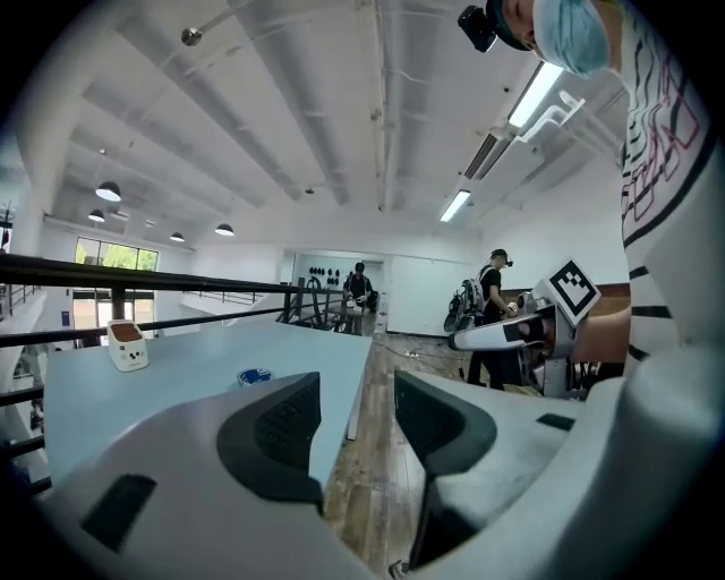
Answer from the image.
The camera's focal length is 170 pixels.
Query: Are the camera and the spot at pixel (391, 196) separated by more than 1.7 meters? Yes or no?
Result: yes
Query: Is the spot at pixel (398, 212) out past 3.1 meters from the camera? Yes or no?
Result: yes
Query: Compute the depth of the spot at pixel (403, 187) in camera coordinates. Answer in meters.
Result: 3.57 meters
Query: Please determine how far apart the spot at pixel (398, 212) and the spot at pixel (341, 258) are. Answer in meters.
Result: 2.52 meters
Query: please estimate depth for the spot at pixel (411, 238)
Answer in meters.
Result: 4.73 meters
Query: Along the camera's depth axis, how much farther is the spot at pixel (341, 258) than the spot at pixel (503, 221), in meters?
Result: 2.61 meters
